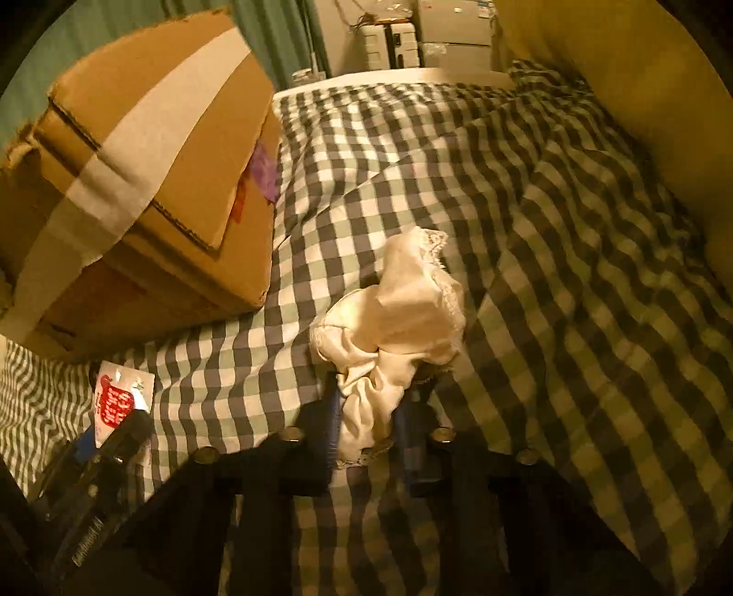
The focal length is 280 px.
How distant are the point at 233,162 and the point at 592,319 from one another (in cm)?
19.5

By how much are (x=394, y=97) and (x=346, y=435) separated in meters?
0.260

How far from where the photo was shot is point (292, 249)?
159mm

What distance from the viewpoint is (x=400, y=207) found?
15.1 cm

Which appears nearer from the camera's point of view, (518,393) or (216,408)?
(518,393)

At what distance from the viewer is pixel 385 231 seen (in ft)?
0.488

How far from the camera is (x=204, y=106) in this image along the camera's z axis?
0.103 metres

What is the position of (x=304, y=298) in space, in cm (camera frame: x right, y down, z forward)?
(-3.2, -0.5, 14.5)

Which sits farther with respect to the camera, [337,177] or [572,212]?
[337,177]

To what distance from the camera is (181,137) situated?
8.9cm

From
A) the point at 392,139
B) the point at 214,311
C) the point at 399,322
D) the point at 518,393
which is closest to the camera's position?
the point at 518,393

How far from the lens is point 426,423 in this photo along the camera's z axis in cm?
8.8

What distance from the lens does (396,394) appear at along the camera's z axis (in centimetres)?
10.4

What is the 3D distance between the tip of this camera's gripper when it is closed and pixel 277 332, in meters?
0.053

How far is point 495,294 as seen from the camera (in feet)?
0.310

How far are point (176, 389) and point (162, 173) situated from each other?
0.379ft

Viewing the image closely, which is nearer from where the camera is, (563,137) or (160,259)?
(160,259)

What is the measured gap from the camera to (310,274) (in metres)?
0.148

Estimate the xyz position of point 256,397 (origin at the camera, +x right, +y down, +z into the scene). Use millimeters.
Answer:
(-53, 43, 123)

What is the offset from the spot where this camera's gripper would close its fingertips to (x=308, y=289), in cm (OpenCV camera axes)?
(-3.1, -4.6, 1.6)

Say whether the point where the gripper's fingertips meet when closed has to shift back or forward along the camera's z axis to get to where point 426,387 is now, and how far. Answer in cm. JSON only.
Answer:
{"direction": "back", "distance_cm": 1.9}

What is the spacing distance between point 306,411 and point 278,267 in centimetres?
9.3

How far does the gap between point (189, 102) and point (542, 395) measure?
20.5 cm

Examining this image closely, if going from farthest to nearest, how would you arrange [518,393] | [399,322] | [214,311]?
1. [214,311]
2. [399,322]
3. [518,393]

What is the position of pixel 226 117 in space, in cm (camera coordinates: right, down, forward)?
(-8.3, -11.3, 12.4)

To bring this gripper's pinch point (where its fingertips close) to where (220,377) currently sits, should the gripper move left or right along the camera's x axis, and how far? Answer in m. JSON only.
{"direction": "left", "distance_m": 0.078}
